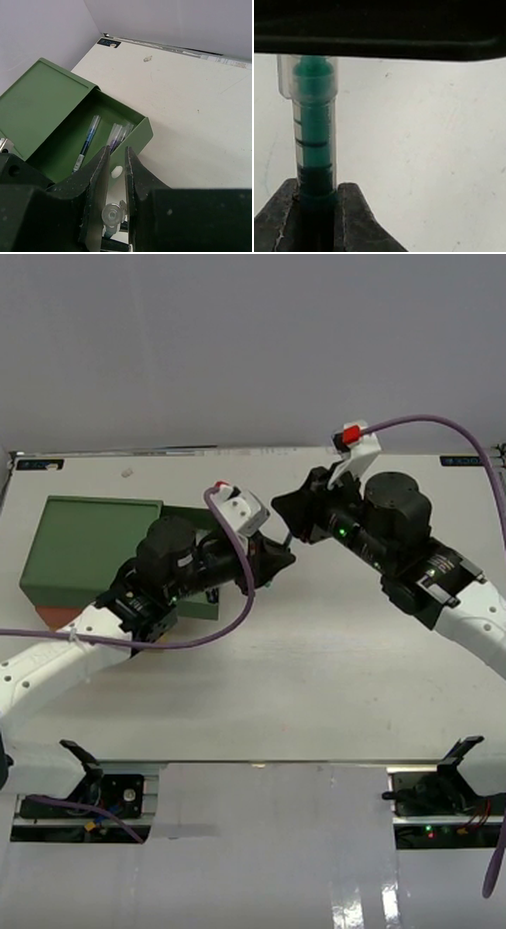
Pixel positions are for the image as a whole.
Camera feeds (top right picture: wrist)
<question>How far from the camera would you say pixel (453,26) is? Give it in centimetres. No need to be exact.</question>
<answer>8</answer>
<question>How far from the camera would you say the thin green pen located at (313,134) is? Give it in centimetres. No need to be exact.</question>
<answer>11</answer>
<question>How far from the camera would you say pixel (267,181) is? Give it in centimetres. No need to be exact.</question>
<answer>44</answer>
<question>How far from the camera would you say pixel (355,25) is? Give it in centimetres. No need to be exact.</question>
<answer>8</answer>
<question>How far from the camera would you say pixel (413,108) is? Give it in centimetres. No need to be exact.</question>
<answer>52</answer>
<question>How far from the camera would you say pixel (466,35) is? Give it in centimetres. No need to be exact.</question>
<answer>8</answer>
